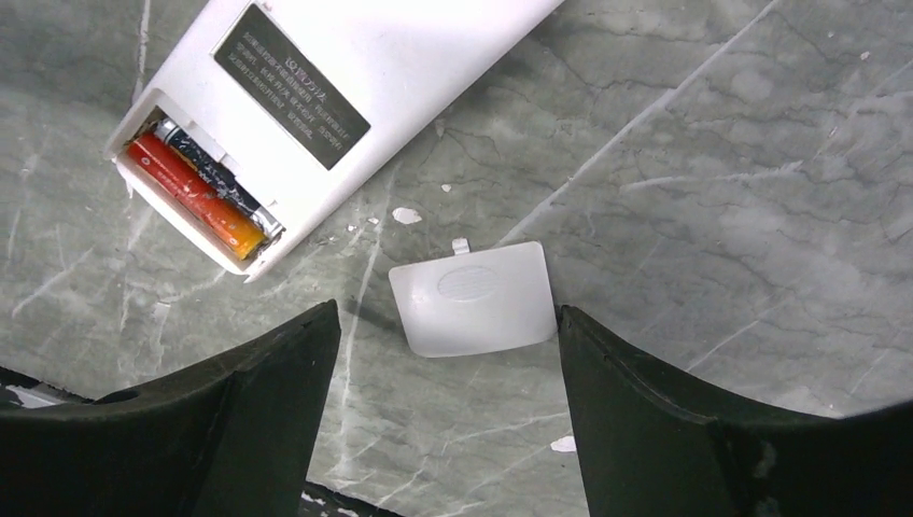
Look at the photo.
How far past the fingertips, in the pointing direction, is the dark label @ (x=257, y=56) (metres)? Just the number.
=> 0.024
Compute the lateral displacement of the dark label from the center of the fingertips. (in metres) Just the number. Count right as positive.
=> -0.043
